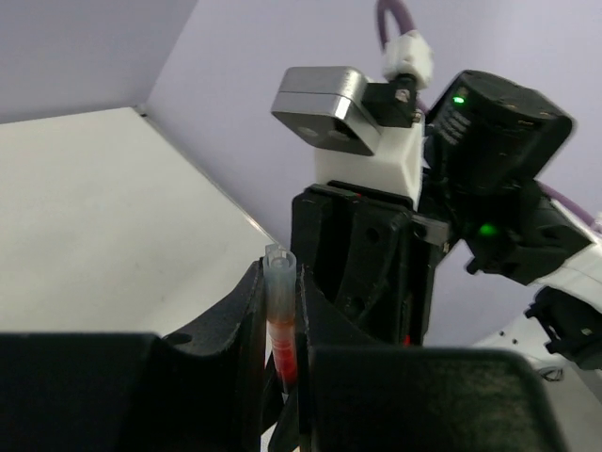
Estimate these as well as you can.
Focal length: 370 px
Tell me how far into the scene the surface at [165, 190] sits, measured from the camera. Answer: 68.7 cm
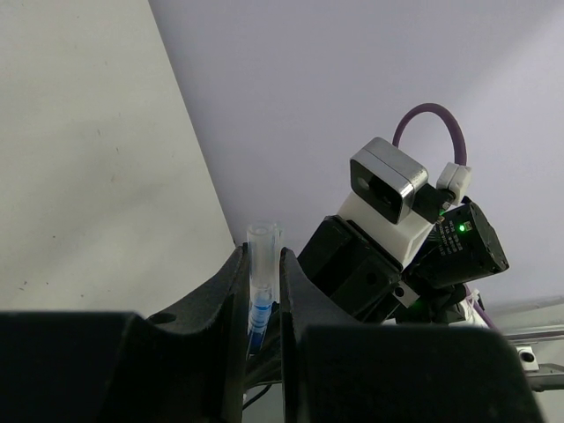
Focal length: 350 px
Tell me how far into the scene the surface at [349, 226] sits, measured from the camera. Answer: 23.4 cm
